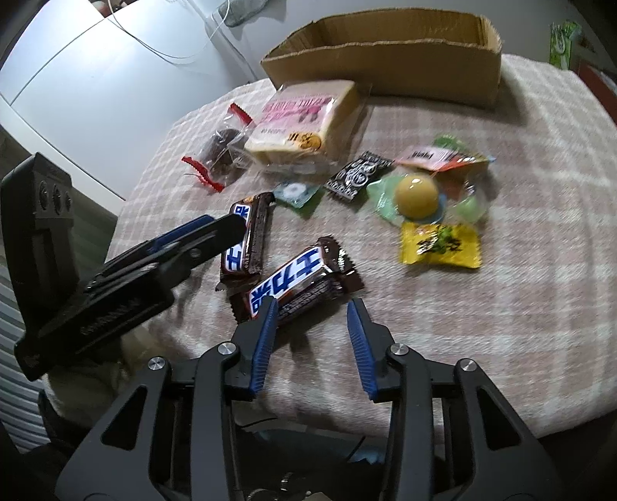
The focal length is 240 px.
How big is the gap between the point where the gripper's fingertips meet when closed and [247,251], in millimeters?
58

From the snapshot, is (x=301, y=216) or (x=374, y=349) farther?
(x=301, y=216)

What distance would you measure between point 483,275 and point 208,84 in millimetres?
784

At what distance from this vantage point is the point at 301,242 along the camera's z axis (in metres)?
0.16

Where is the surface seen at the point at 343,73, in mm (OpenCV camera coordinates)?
(34, -167, 189)

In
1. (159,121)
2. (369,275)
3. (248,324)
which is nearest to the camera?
(248,324)

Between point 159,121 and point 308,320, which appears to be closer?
point 308,320

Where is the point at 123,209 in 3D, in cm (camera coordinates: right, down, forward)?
(-36.4, -6.6, 35.8)

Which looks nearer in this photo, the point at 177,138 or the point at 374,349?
the point at 374,349

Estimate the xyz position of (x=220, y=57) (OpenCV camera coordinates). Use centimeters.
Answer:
(-29.5, -62.2, 56.9)

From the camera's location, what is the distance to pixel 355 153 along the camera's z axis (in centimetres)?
18.0

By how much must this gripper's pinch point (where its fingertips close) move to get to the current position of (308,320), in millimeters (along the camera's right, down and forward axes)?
(-2, 9, 7)

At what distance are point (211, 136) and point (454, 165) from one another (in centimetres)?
23.1

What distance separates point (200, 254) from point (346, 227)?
91mm

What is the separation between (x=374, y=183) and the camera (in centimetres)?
15.1

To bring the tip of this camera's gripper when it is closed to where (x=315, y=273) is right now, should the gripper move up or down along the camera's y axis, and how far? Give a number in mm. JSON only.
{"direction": "up", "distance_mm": 21}

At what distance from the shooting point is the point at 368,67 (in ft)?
0.56

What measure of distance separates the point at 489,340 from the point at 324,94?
0.711ft

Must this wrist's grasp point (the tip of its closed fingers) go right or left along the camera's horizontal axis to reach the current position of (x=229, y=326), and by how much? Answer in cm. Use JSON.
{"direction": "left", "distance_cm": 5.8}

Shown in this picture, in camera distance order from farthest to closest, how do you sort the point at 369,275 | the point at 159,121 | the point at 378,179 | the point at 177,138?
the point at 159,121 > the point at 177,138 > the point at 378,179 > the point at 369,275

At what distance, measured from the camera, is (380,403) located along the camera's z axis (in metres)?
0.10

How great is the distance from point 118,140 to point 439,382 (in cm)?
59.0

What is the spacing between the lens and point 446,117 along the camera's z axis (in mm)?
160

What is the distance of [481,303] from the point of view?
100mm

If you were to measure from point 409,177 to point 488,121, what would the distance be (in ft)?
0.38

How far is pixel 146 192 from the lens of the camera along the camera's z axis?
12.98 inches

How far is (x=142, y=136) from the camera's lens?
39.9cm
